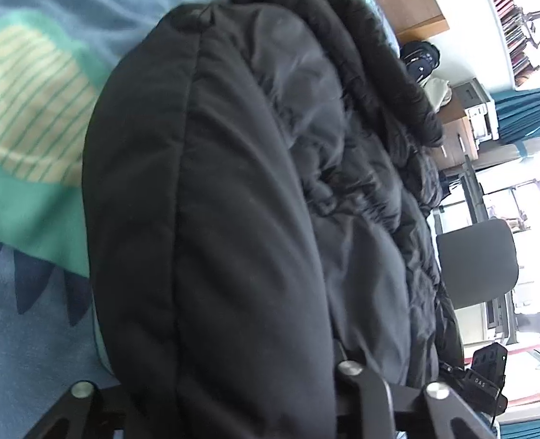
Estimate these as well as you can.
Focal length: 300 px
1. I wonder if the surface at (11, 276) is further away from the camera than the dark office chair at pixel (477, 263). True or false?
false
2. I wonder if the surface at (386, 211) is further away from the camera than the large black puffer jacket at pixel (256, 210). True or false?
true
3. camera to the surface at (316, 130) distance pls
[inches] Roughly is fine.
approx. 7 inches
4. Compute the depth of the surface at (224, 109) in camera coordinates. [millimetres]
approx. 84 millimetres
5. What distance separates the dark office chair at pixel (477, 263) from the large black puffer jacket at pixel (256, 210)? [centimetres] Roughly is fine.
approx. 154 centimetres
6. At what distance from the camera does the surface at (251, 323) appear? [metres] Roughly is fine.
approx. 0.06 metres
